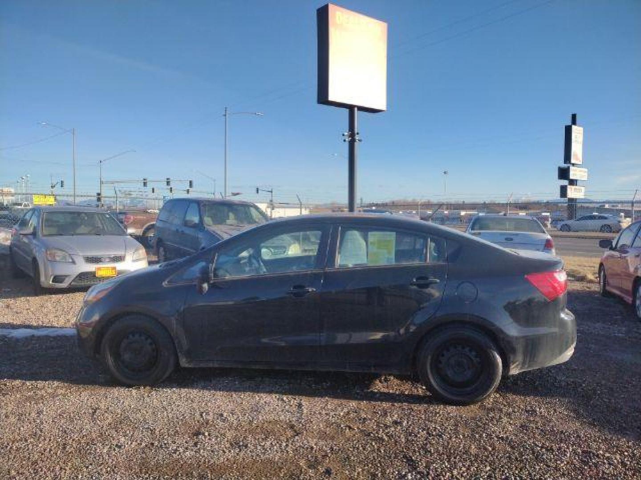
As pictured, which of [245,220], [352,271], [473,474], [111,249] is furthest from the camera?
[245,220]

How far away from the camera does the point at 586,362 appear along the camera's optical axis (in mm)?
5098

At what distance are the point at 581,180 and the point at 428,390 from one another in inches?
1017

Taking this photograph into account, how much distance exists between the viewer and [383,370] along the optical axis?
4.12 metres

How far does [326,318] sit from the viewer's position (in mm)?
4152

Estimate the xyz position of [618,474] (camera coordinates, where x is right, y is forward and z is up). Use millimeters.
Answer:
(1786, 2980, -1409)

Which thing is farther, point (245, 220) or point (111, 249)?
point (245, 220)

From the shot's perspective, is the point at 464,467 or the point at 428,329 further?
the point at 428,329

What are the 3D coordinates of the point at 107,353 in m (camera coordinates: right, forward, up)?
(-1.89, 4.41, -1.01)

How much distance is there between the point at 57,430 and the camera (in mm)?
3539

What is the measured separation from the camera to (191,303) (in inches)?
169

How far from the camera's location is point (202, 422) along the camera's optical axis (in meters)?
3.68

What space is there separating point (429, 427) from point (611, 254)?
6.51 metres

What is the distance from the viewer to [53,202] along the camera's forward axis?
41.2m

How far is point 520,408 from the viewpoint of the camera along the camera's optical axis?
396 centimetres

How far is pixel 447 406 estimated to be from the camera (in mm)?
3990

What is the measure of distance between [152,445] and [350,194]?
9371 millimetres

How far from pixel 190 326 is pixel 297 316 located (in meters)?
0.94

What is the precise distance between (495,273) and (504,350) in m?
0.63

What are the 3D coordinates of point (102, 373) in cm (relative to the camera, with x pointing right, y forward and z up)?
(-208, 474, -128)

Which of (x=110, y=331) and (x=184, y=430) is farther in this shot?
(x=110, y=331)

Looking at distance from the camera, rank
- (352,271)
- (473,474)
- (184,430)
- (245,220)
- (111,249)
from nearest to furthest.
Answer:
1. (473,474)
2. (184,430)
3. (352,271)
4. (111,249)
5. (245,220)

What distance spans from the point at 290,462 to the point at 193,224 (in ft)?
24.7
